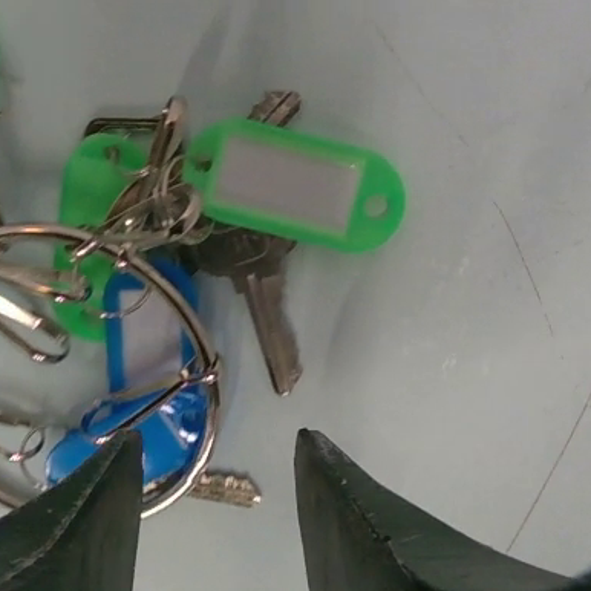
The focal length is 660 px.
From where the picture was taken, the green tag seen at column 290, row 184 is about 5.6 in away.
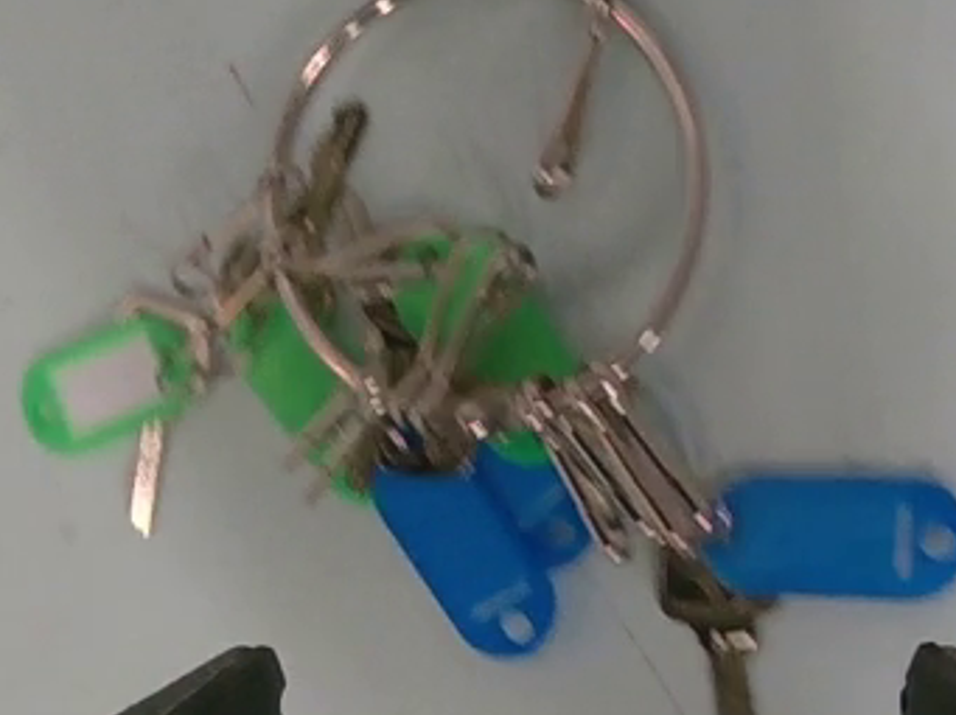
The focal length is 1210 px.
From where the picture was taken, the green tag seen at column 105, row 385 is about 10.6 in away.
